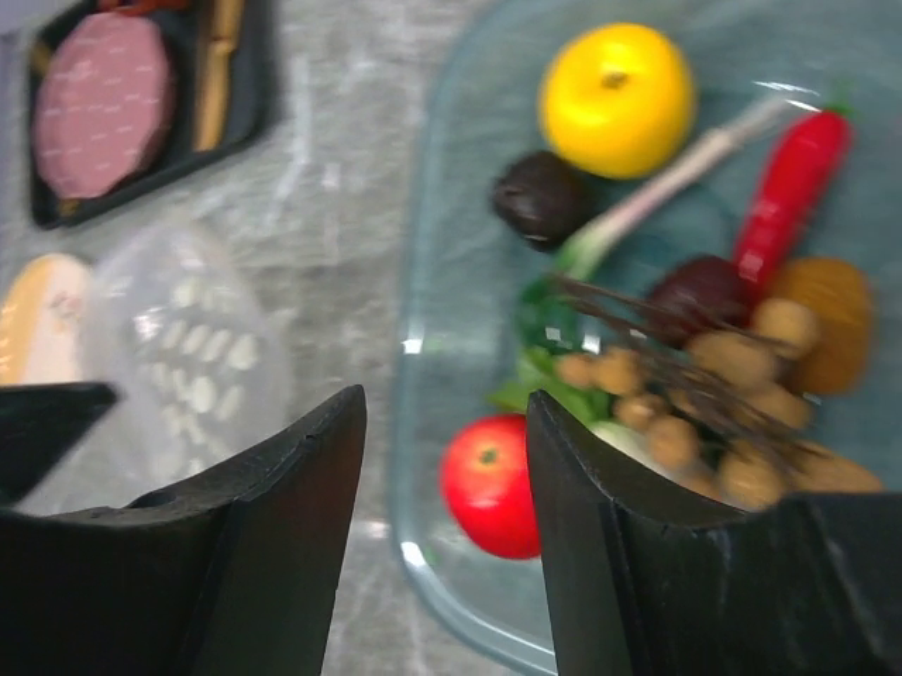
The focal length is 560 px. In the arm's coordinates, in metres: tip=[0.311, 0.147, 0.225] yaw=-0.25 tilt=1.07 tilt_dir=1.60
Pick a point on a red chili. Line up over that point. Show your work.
Red chili: pixel (809, 154)
Spot straight below the gripper: (591, 404)
Offset right in the picture ~ 0.110 m
Offset up in the picture ~ 0.126 m
Picture right, in the arm's axes = (cos(yaw), sin(yaw)) = (cos(-0.25), sin(-0.25)) = (0.969, -0.247)
Picture up, in the arm's axes = (-sin(yaw), cos(yaw)) = (0.247, 0.969)
Move = offset right * picture right + offset up * picture up = 0.110 * (0.969, -0.247) + 0.126 * (0.247, 0.969) = (0.138, 0.095) m
Target = tip + move = (0.311, 0.147) + (0.138, 0.095) = (0.449, 0.242) m
Length of the move = sqrt(0.138**2 + 0.095**2) = 0.168 m
Lined up already (within 0.02 m)? 0.168 >= 0.02, so no
